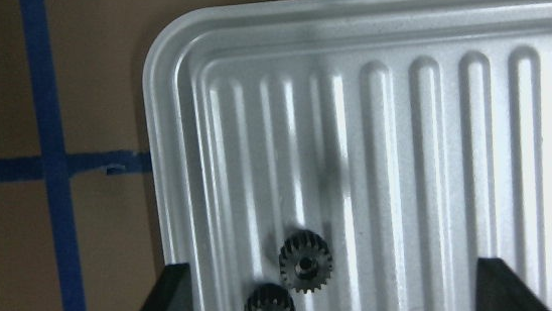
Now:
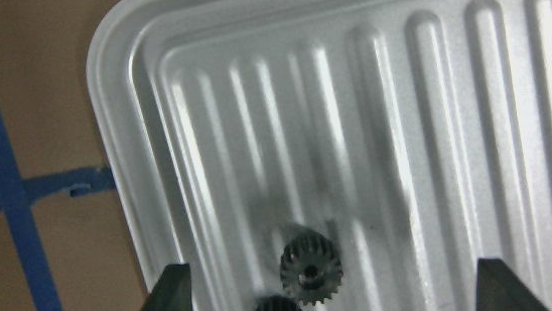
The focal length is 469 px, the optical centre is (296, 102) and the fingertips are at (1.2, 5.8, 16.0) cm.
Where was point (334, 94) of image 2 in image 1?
[344, 115]
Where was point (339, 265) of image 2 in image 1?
[331, 260]
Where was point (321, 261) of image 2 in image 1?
[317, 254]
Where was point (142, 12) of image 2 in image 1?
[197, 27]
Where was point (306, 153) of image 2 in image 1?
[314, 162]
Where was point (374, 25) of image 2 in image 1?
[384, 63]
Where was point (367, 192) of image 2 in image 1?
[361, 202]
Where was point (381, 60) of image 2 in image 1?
[386, 92]
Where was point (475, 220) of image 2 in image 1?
[449, 237]
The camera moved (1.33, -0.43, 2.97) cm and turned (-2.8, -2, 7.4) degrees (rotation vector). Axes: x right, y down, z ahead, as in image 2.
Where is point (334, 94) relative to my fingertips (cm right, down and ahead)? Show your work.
In image 1: (344, 115)
Lens distortion: small
Corrected for the turn = (344, 115) rotated by (2.8, 2, -7.4) degrees = (360, 85)
Shift in x = 360 - 334 = 26 px
Pixels from centre = 360 - 296 = 64 px
Depth = (focal length · move right - pixels from centre · move ahead) / shift = (469 · 1.33 - 64 · 2.97) / 26 = (623.77 - 190.08) / 26 = 433.69 / 26 = 16.7 cm
Right of the camera = (x - centre x) · depth / focal length = (334 - 296) · 16.7 / 469 = 1.4 cm
Down from the camera = (y - centre y) · depth / focal length = (94 - 102) · 16.7 / 469 = -0.3 cm
Offset = (right, down, depth) - fingertips = (1.4, -0.3, 16.7) - (1.2, 5.8, 16.0) = (0.2, -6.1, 0.7) cm
If I closed now, would that point be between the fingertips? no
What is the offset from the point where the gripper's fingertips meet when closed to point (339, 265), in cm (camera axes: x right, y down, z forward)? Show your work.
In image 1: (331, 260)
Lens distortion: small
Corrected for the turn = (331, 260) rotated by (2.8, 2, -7.4) degrees = (365, 229)
Shift in y = 229 - 265 = -36 px
Pixels from centre = 229 - 102 = 127 px
Depth = (focal length · move down - pixels from centre · move ahead) / shift = (469 · (-0.43) - 127 · 2.97) / (-36) = (-201.67 - 377.19) / (-36) = -578.86 / (-36) = 16.1 cm
Right of the camera = (x - centre x) · depth / focal length = (339 - 296) · 16.1 / 469 = 1.5 cm
Down from the camera = (y - centre y) · depth / focal length = (265 - 102) · 16.1 / 469 = 5.6 cm
Offset = (right, down, depth) - fingertips = (1.5, 5.6, 16.1) - (1.2, 5.8, 16.0) = (0.3, -0.2, 0.1) cm
If I closed now, would that point be between the fingertips? yes
